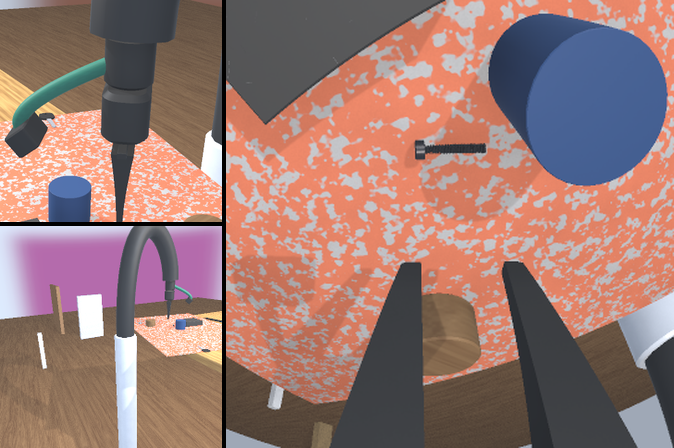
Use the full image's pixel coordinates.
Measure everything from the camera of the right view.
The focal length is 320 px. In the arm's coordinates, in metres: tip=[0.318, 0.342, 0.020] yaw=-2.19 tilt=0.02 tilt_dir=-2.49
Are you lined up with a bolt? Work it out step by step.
Bolt: at (446, 148)
Spot straight below the gripper: (450, 200)
Gap right in the picture: about -0.004 m
Gap up in the picture: about 0.028 m
Picture right, in the arm's axes = (cos(yaw), sin(yaw)) = (cos(-2.19), sin(-2.19)) = (-0.580, -0.814)
Picture up, in the arm's axes = (-sin(yaw), cos(yaw)) = (0.814, -0.580)
Move = gap right * picture right + gap up * picture up = -0.004 * (-0.580, -0.814) + 0.028 * (0.814, -0.580) = (0.025, -0.013) m
New position = tip + move = (0.318, 0.342) + (0.025, -0.013) = (0.343, 0.329) m
Length of the move = sqrt(0.025^2 + (-0.013)^2) = 0.028 m
Lined up (within 0.02 m)? 0.028 >= 0.02, so no
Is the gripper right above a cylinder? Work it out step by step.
Cylinder: at (447, 335)
Spot straight below the gripper: (450, 200)
Gap right in the picture: about 0.002 m
Gap up in the picture: about -0.063 m
Picture right, in the arm's axes = (cos(yaw), sin(yaw)) = (cos(-2.19), sin(-2.19)) = (-0.580, -0.814)
Picture up, in the arm's axes = (-sin(yaw), cos(yaw)) = (0.814, -0.580)
Move = gap right * picture right + gap up * picture up = 0.002 * (-0.580, -0.814) + (-0.063) * (0.814, -0.580) = (-0.052, 0.035) m
New position = tip + move = (0.318, 0.342) + (-0.052, 0.035) = (0.266, 0.377) m
Length of the move = sqrt((-0.052)^2 + 0.035^2) = 0.063 m
Lined up (within 0.02 m)? 0.063 >= 0.02, so no
